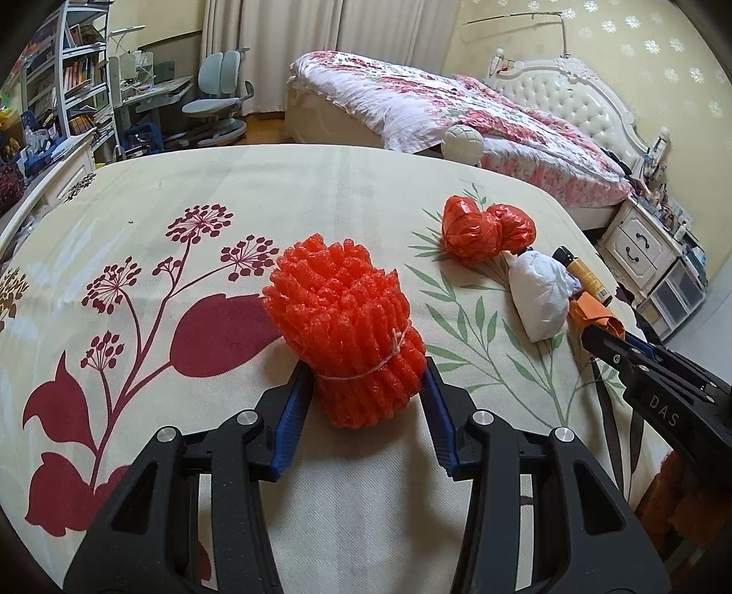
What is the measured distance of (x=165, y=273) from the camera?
0.497 ft

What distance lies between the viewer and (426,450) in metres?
0.111

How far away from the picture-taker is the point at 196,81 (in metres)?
1.523

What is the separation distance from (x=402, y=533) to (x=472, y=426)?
0.064 m

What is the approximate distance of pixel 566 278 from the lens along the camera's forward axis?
0.143m

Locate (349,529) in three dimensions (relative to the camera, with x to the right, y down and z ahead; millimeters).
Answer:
(-7, 94, 84)

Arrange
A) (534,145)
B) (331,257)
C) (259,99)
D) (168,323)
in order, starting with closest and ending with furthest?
(331,257) → (168,323) → (534,145) → (259,99)

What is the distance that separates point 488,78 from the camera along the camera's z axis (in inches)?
82.28

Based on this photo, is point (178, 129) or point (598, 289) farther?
point (178, 129)

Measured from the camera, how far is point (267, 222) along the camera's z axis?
0.651 ft

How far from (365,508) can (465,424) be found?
2.37 inches

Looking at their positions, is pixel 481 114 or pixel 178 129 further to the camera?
pixel 178 129

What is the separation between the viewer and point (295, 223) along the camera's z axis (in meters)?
0.200

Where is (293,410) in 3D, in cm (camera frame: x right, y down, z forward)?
(-2.3, 3.6, 8.2)

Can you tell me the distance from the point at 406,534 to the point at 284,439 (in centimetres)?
7.1

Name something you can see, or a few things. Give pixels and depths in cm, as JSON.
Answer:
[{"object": "flowered tablecloth", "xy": [183, 192], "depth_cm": 21.6}]

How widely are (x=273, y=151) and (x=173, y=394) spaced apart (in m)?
0.280

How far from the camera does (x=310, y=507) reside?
0.088 meters
